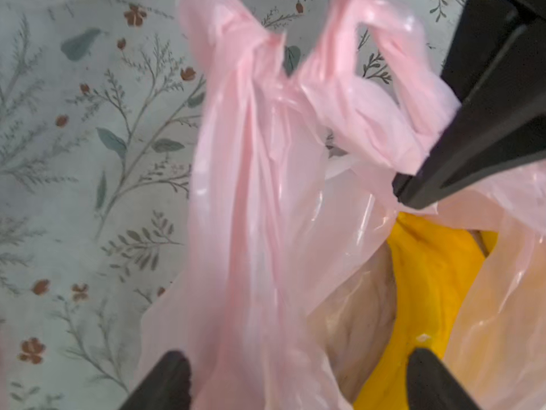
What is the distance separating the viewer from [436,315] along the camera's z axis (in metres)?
0.223

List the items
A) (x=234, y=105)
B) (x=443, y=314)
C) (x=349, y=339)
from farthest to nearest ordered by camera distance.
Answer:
(x=349, y=339), (x=443, y=314), (x=234, y=105)

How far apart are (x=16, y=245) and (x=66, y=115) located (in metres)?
0.092

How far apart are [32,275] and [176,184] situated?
11.2cm

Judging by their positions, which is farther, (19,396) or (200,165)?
(19,396)

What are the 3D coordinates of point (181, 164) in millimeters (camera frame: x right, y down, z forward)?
(-67, -30, 290)

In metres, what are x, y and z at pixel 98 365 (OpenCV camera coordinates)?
(-0.118, 0.101, 0.290)

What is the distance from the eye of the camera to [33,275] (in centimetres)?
29.1

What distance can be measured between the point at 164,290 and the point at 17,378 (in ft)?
0.354

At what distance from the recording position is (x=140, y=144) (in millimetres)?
291

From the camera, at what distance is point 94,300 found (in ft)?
0.952

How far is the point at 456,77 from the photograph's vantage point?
12.7 centimetres

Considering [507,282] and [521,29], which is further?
[507,282]

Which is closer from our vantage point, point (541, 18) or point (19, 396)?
point (541, 18)

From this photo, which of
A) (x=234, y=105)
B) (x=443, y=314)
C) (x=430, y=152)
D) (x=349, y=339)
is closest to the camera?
(x=234, y=105)

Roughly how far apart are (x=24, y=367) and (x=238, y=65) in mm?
290

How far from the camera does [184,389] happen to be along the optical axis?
0.091 metres

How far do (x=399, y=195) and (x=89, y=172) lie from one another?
0.773 feet

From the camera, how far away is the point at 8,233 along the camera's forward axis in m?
0.291

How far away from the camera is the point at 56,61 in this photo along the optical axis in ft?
0.958

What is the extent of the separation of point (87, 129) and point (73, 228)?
67 millimetres

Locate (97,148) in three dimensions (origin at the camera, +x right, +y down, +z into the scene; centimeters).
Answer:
(-12.8, -4.1, 29.1)

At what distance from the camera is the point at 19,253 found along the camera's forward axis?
0.291 m
